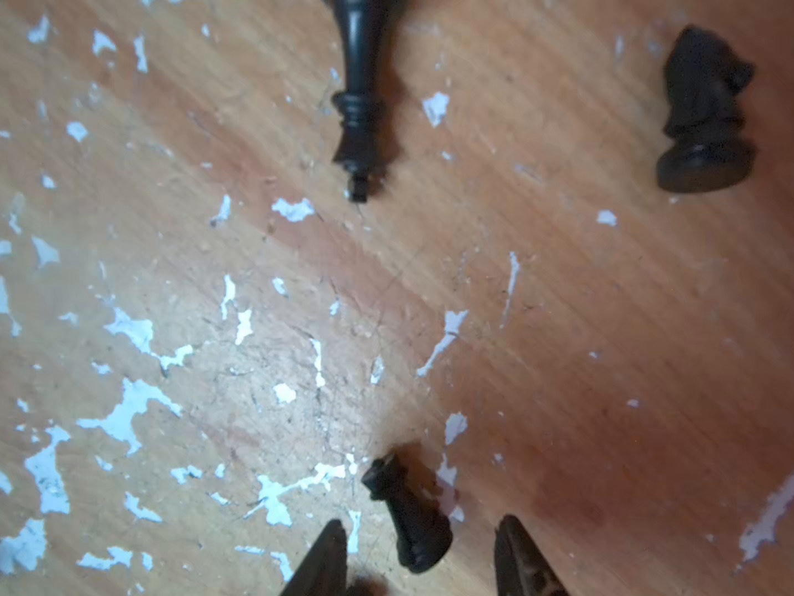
Operator: To back off from the black knight, should the gripper head right or left in the camera's view?
Robot: left
Operator: Would a rule saying the gripper must be to the left of the black knight, in the camera's view, be satisfied?
Robot: yes
